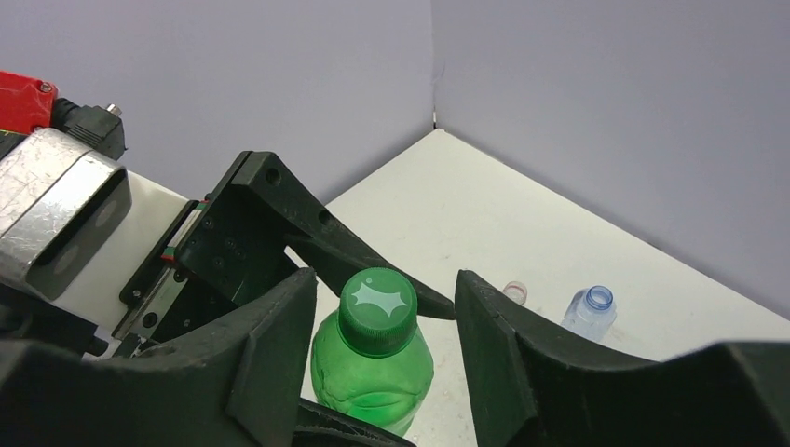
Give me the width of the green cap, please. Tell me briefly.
Width-wise, the green cap comes in at 2.9cm.
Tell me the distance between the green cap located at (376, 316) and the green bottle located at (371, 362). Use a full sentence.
The straight-line distance between the green cap located at (376, 316) and the green bottle located at (371, 362) is 2.8cm.
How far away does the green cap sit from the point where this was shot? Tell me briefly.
The green cap is at a depth of 14.8cm.
